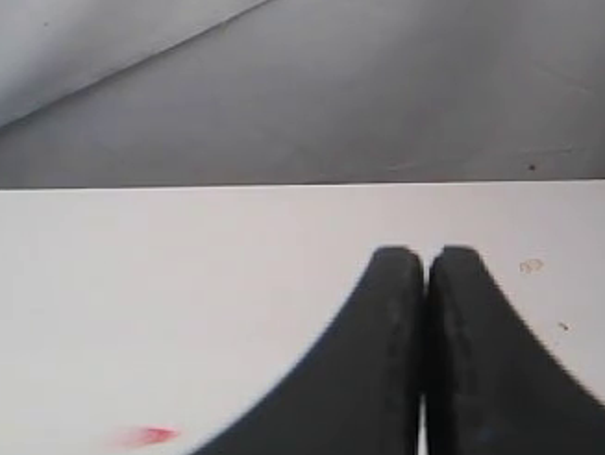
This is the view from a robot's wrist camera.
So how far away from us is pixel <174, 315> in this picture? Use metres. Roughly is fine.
~0.56 m.
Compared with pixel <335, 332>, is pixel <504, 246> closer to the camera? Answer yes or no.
No.
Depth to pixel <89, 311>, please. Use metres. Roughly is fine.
~0.57 m.
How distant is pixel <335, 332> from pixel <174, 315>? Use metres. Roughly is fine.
~0.47 m.
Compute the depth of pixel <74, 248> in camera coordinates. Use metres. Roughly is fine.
~0.64 m.
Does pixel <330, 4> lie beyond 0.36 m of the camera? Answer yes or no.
Yes.
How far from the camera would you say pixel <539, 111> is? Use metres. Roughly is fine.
~0.71 m.
